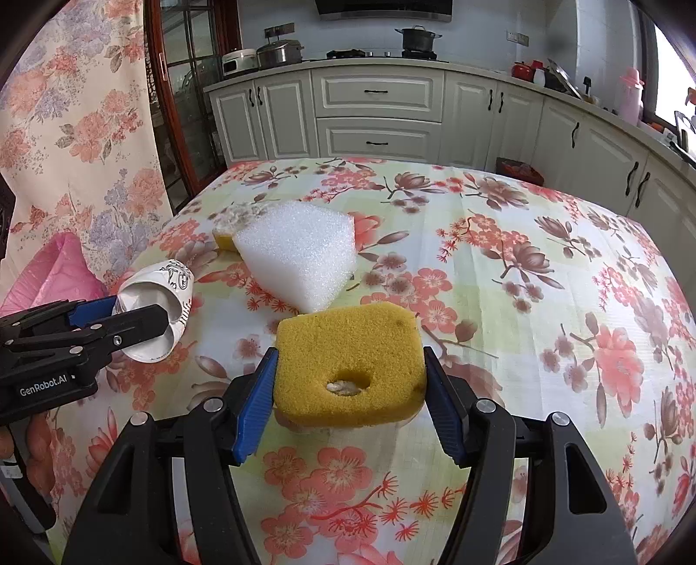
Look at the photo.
**depth check: point x=325, y=115 vs point x=310, y=69, which is farther
Answer in a sentence.**
Between point x=325, y=115 and point x=310, y=69, the object deeper in the scene is point x=325, y=115.

**More than 0.8 metres between the camera and point x=201, y=94? (yes/no)**
Yes.

**Who's closer to the camera, point x=488, y=349 or point x=448, y=147? Answer in a sentence.**
Comparing point x=488, y=349 and point x=448, y=147, the smaller distance from the camera belongs to point x=488, y=349.

**Say the depth of point x=392, y=137. Report lengths in m. Answer in a sentence.**
Along the camera's viewing axis, point x=392, y=137 is 1.35 metres out.

**Is point x=369, y=464 more than 0.06 metres from where the picture was taken? (yes/no)**
Yes.

